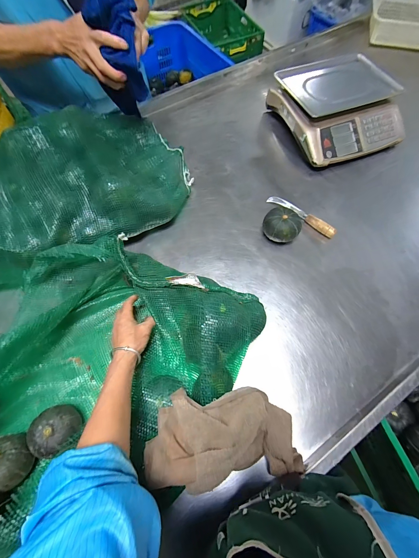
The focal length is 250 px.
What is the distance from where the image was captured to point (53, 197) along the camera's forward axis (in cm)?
55.0

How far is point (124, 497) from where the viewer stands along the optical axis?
24.4cm

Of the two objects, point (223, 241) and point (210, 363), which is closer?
point (210, 363)

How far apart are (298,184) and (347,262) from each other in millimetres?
266

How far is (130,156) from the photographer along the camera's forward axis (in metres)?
0.649

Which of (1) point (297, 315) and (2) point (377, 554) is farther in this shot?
(1) point (297, 315)

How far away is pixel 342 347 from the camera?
0.545m

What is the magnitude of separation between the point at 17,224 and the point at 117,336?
329mm

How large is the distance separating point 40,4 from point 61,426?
862 millimetres

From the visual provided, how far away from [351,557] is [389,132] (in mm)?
955

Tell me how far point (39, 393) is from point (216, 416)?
0.371 m

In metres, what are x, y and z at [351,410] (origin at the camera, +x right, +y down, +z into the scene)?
(0.282, 0.261, 0.490)

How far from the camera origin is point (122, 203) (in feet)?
1.891

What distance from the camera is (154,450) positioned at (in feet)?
1.214

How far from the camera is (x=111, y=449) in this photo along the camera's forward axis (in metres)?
0.286

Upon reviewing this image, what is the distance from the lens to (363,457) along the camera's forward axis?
0.850 metres

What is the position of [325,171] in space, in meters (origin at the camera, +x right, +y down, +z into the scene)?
(0.352, -0.327, 0.752)

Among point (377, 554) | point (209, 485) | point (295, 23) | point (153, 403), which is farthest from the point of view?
point (295, 23)

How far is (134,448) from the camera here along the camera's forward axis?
42.5 centimetres

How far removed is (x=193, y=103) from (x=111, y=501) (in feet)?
3.478

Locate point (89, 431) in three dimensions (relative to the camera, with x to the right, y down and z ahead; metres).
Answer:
(-0.158, 0.200, 0.325)

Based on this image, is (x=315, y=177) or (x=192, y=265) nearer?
(x=192, y=265)

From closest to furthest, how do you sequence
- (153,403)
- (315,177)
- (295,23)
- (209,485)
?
(209,485)
(153,403)
(315,177)
(295,23)
